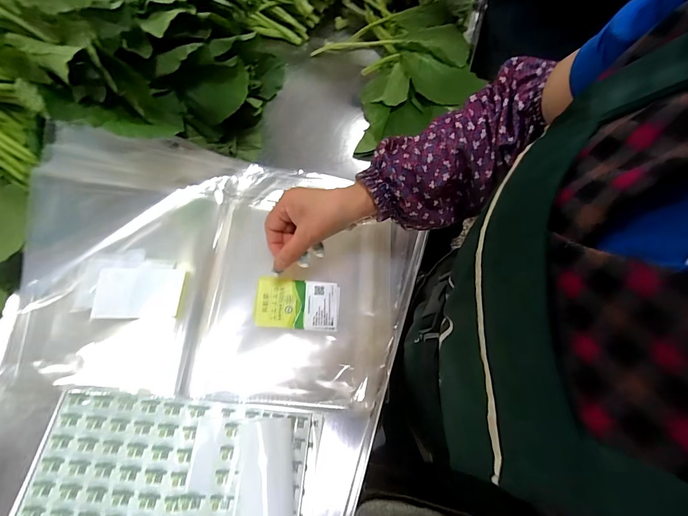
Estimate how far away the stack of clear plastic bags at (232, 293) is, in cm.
46.9
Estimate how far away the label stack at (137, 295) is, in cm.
42.3
